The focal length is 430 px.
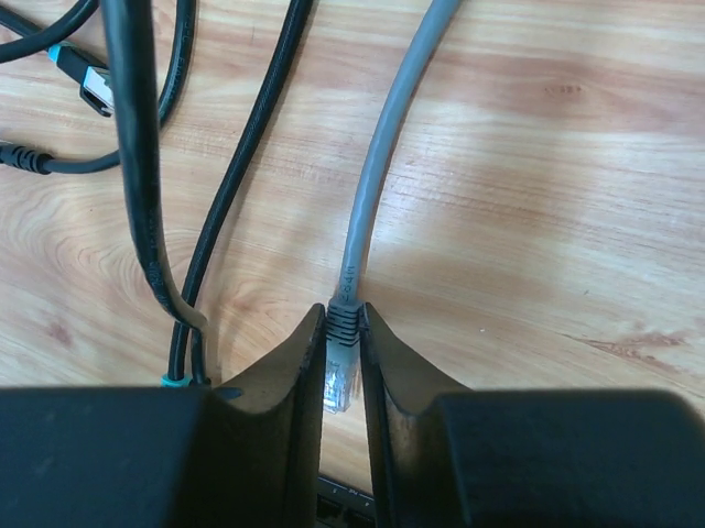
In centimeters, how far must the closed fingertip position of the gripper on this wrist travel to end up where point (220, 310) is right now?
5.8

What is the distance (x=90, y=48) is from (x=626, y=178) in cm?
18.7

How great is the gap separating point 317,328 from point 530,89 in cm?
8.6

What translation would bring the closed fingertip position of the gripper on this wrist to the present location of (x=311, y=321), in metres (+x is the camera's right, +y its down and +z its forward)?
(-0.010, -0.002, -0.021)

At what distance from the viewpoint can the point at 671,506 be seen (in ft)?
0.096

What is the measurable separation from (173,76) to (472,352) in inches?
5.41

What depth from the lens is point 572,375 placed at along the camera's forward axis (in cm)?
12.9

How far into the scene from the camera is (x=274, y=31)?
0.433ft

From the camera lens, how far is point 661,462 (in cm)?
3.1

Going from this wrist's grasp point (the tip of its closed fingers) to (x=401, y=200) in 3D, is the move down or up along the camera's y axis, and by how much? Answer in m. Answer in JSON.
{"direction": "up", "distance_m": 0.039}

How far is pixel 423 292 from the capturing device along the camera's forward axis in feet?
0.456

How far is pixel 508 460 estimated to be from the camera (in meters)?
0.031

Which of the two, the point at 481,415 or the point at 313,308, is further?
the point at 313,308

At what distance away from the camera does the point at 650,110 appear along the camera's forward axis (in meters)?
0.102

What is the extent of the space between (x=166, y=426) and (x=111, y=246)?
0.599ft

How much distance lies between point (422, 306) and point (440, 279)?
1.1 centimetres

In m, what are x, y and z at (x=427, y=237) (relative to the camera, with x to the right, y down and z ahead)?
(0.025, -0.008, 0.133)

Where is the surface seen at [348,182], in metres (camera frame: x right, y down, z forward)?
(0.000, -0.026, 0.138)

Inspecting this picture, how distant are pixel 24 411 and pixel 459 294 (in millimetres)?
118

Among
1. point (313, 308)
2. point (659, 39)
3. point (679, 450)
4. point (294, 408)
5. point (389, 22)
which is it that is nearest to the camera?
point (679, 450)

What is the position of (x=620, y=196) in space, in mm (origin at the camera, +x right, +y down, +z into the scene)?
(71, -17, 110)

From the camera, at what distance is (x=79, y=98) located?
171 mm

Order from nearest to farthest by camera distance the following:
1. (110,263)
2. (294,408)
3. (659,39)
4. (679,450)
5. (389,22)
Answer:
1. (679,450)
2. (294,408)
3. (659,39)
4. (389,22)
5. (110,263)

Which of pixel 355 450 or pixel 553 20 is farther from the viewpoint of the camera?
pixel 355 450

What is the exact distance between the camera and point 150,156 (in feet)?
0.201

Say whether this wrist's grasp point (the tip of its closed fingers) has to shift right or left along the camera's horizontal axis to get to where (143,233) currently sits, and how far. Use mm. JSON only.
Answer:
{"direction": "left", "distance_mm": 35}

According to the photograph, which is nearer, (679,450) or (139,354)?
(679,450)
